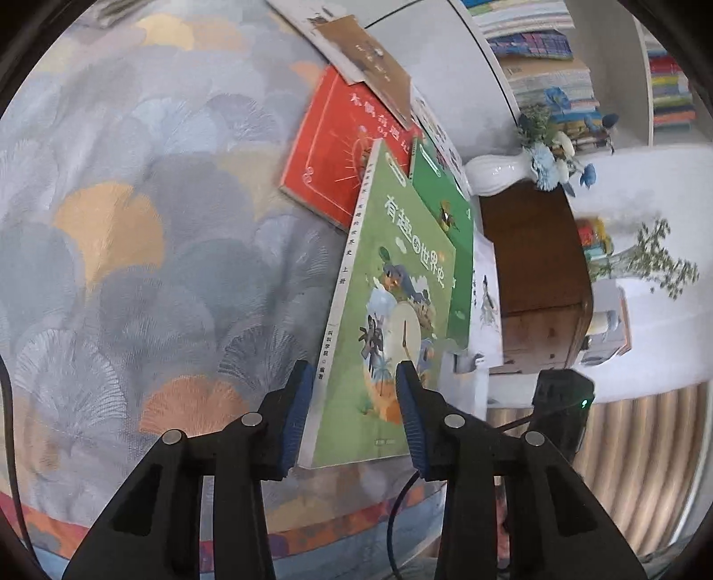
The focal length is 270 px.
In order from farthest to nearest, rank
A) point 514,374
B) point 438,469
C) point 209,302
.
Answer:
point 514,374 > point 209,302 > point 438,469

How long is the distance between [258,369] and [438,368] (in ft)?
0.60

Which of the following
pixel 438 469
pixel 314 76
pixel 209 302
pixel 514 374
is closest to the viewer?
pixel 438 469

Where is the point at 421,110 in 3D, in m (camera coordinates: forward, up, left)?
(0.371, 0.310, -0.114)

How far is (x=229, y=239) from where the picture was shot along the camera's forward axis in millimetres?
120

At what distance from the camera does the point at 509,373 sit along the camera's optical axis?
1.42 metres

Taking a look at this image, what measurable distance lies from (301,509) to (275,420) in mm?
97

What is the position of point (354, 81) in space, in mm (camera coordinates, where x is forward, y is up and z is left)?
(205, 207, 0)

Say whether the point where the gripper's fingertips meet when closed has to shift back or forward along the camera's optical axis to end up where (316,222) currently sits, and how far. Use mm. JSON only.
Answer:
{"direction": "forward", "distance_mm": 35}

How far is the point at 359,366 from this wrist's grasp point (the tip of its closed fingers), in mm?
19

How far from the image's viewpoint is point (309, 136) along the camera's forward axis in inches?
6.49

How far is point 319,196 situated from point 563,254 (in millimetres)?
532

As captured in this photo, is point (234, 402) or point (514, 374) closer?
point (234, 402)

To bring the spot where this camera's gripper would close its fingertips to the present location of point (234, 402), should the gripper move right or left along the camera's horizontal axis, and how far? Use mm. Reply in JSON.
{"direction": "left", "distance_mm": 55}

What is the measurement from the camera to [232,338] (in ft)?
0.38

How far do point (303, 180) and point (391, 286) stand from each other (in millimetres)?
89

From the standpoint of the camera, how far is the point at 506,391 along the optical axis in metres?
1.43

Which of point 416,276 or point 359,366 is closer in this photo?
point 359,366

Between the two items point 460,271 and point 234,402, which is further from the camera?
point 460,271

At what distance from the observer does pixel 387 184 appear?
0.631 feet

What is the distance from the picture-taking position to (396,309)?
18.6 cm

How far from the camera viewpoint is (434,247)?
0.25 meters

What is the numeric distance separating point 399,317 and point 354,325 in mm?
52

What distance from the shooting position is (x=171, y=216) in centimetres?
9.8

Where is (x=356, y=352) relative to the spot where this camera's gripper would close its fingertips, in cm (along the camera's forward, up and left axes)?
(1.7, 0.4, -0.2)

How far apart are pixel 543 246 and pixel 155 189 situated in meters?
0.63

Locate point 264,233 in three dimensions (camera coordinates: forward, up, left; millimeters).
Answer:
(137, 33, 47)
